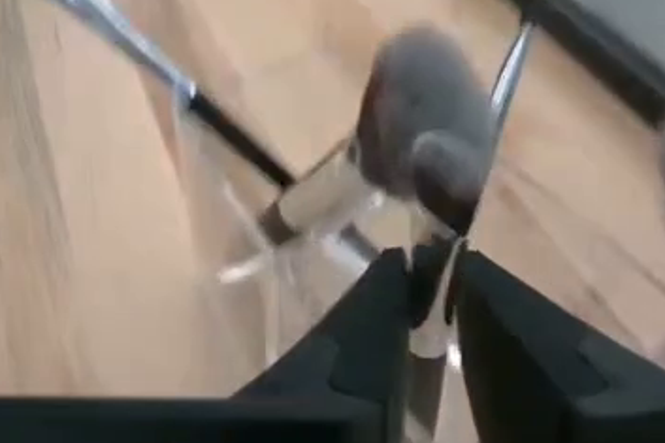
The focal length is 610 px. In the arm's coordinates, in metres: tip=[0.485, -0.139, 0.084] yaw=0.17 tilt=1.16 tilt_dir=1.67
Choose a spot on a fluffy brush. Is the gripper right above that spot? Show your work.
Fluffy brush: at (419, 106)
Going straight down, the gripper lands at: (431, 267)
Error right in the image ≈ -0.007 m
Error up in the image ≈ 0.013 m
Image right, in the arm's axes = (cos(yaw), sin(yaw)) = (cos(0.17), sin(0.17)) = (0.986, 0.169)
Image up, in the arm's axes = (-sin(yaw), cos(yaw)) = (-0.169, 0.986)
Move = error right × image right + error up × image up = -0.007 × (0.986, 0.169) + 0.013 × (-0.169, 0.986) = (-0.009, 0.012) m
Target = tip + move = (0.485, -0.139) + (-0.009, 0.012) = (0.476, -0.127) m
Length of the move = √((-0.009)² + 0.012²) = 0.015 m
Lined up (within 0.02 m)? 0.015 < 0.02, so yes
